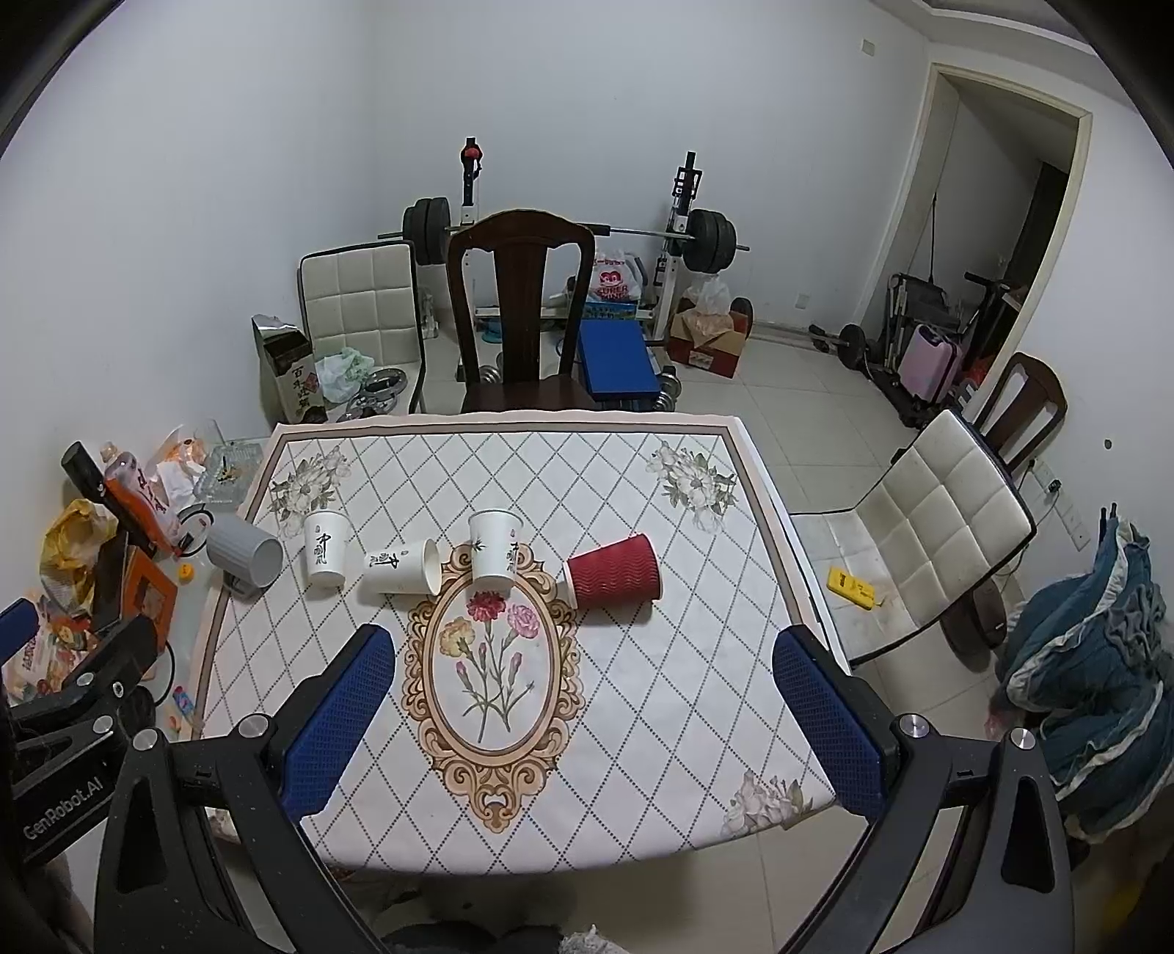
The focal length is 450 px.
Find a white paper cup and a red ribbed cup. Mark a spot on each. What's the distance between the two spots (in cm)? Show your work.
White paper cup: pixel (400, 567), depth ≈ 51.6 cm
Red ribbed cup: pixel (613, 571), depth ≈ 53.1 cm
Gap in the image plane ≈ 25.7 cm
Depth gap = 53.1 - 51.6 = 1.5 cm
Straight-line distance = sqrt(gap in the image plane^2 + depth gap^2) = sqrt(25.7^2 + 1.5^2) = 25.7 cm
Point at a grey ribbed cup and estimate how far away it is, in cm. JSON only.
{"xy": [244, 552], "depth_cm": 48.1}
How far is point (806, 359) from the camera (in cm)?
257.5
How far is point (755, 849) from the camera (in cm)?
89.1
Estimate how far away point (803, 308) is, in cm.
252.4
